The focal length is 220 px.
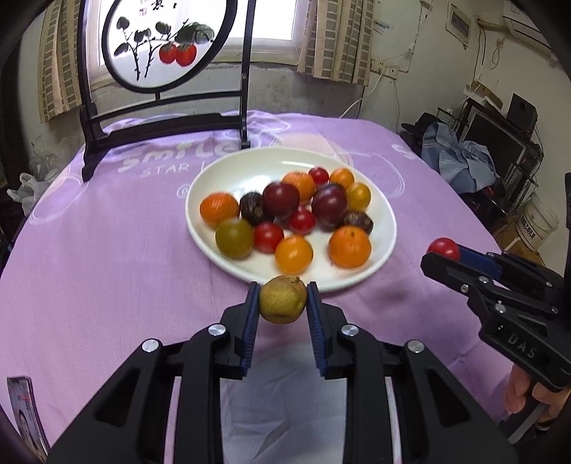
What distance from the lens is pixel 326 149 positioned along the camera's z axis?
399 millimetres

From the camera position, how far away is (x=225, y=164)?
0.30 metres

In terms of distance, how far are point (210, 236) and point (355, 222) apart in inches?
6.35

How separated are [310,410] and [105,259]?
26.5cm

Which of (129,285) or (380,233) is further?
(380,233)

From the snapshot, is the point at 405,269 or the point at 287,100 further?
the point at 287,100

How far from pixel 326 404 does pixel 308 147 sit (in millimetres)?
402

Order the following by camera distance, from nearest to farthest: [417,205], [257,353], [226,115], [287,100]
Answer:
[257,353] < [417,205] < [226,115] < [287,100]

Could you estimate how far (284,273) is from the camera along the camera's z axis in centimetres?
19.8

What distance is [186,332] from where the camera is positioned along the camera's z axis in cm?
16.6

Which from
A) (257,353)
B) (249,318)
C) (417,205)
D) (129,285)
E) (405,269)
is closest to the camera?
(249,318)

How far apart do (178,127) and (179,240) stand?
0.28 meters

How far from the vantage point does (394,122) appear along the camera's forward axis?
1085 mm

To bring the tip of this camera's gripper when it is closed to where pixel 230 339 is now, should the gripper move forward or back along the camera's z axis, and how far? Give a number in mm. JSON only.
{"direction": "back", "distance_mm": 54}

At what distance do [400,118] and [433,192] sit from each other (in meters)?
1.04

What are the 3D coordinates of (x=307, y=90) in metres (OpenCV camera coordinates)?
(0.123, -0.710, 0.911)

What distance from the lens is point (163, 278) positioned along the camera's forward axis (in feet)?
0.65

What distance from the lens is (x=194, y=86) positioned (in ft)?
2.55

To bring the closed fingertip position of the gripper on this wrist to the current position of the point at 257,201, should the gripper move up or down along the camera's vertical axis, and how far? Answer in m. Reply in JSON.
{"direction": "up", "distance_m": 0.069}

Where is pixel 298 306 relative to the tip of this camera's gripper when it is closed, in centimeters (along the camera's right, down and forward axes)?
(0.9, 0.1, -2.4)

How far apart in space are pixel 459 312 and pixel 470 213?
27.9 cm

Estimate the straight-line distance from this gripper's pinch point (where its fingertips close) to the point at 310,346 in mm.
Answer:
79

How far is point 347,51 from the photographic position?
649 millimetres

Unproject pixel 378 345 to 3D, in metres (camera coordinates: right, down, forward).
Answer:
(0.035, 0.041, 0.068)

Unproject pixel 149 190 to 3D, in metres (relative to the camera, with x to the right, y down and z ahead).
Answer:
(-0.199, -0.067, 0.282)

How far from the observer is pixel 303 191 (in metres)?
0.26

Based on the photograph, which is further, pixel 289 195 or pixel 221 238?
pixel 289 195
